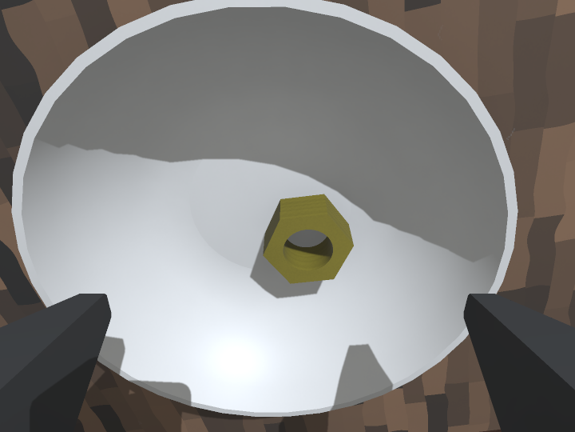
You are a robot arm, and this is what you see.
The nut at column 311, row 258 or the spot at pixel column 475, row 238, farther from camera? the nut at column 311, row 258
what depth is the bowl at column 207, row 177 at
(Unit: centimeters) 17.4 centimeters
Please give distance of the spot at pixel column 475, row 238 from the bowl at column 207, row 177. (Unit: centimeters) 10.6 centimeters
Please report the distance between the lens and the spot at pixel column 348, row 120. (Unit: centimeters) 15.8 centimeters
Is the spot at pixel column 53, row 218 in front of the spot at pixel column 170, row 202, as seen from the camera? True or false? true
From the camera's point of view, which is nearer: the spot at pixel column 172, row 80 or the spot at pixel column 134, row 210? the spot at pixel column 172, row 80
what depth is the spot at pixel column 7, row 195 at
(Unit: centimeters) 18.3 centimeters
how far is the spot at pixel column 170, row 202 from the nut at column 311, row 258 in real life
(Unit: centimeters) 6.5 centimeters
